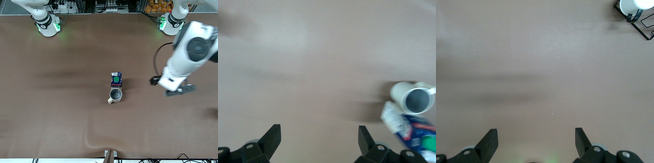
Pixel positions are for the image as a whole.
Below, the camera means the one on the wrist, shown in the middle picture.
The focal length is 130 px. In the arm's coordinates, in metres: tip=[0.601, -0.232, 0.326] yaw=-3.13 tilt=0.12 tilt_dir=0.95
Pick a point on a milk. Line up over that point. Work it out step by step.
Milk: pixel (415, 133)
Where the gripper would land: (331, 83)
Error right in the picture ≈ 0.218 m
Error up in the picture ≈ -0.102 m
Picture right, in the arm's axes = (cos(yaw), sin(yaw)) = (cos(-3.13), sin(-3.13)) = (-1.000, -0.012)
Picture up, in the arm's axes = (-sin(yaw), cos(yaw)) = (0.012, -1.000)
Move = error right × picture right + error up × picture up = 0.218 × (-1.000, -0.012) + (-0.102) × (0.012, -1.000) = (-0.219, 0.099) m
New position = tip + move = (0.601, -0.232) + (-0.219, 0.099) = (0.382, -0.133) m
Distance to move = √((-0.219)² + 0.099²) = 0.240 m
Lined up before the move (within 0.02 m)? 0.240 ≥ 0.02, so no
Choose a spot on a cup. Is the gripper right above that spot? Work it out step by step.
Cup: pixel (415, 99)
Where the gripper would land: (331, 83)
Error right in the picture ≈ 0.282 m
Error up in the picture ≈ -0.051 m
Picture right, in the arm's axes = (cos(yaw), sin(yaw)) = (cos(-3.13), sin(-3.13)) = (-1.000, -0.012)
Picture up, in the arm's axes = (-sin(yaw), cos(yaw)) = (0.012, -1.000)
Move = error right × picture right + error up × picture up = 0.282 × (-1.000, -0.012) + (-0.051) × (0.012, -1.000) = (-0.283, 0.048) m
New position = tip + move = (0.601, -0.232) + (-0.283, 0.048) = (0.318, -0.184) m
Distance to move = √((-0.283)² + 0.048²) = 0.287 m
Lined up (within 0.02 m)? 0.287 ≥ 0.02, so no
